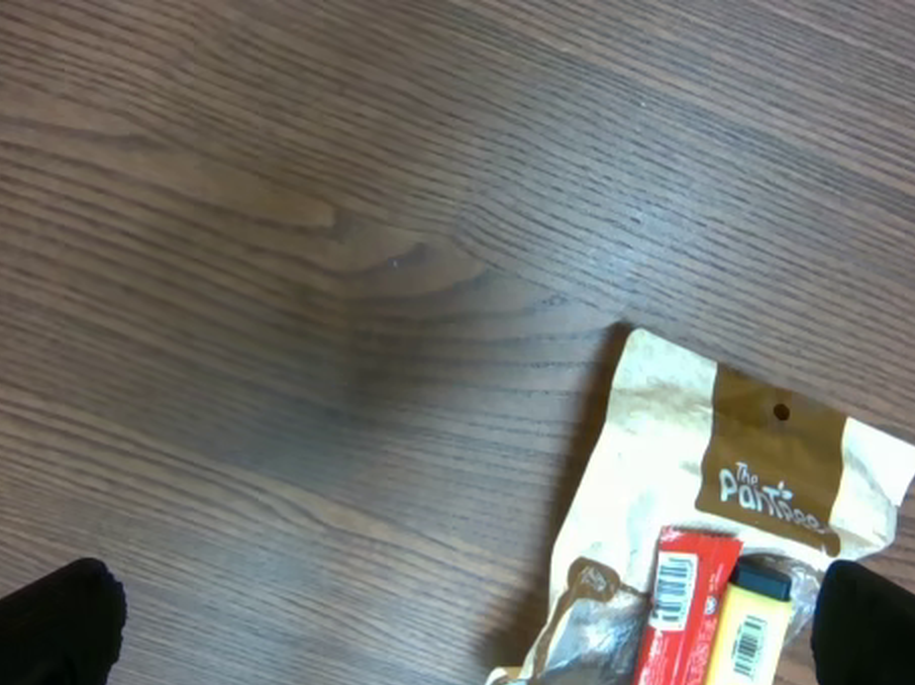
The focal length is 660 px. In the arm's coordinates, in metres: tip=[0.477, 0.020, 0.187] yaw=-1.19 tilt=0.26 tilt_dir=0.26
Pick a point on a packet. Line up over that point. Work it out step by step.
Packet: pixel (728, 457)
Going straight down, the gripper lands at: (440, 355)
Offset right in the image ≈ 0.116 m
Offset up in the image ≈ -0.035 m
Image right, in the arm's axes = (cos(yaw), sin(yaw)) = (cos(-1.19), sin(-1.19)) = (0.372, -0.928)
Image up, in the arm's axes = (-sin(yaw), cos(yaw)) = (0.928, 0.372)
Move = offset right * image right + offset up * image up = 0.116 * (0.372, -0.928) + (-0.035) * (0.928, 0.372) = (0.011, -0.121) m
Goal = tip + move = (0.477, 0.020) + (0.011, -0.121) = (0.488, -0.101) m
Distance to move = sqrt(0.011^2 + (-0.121)^2) = 0.121 m
Lined up to begin with (within 0.02 m)? 0.121 >= 0.02, so no
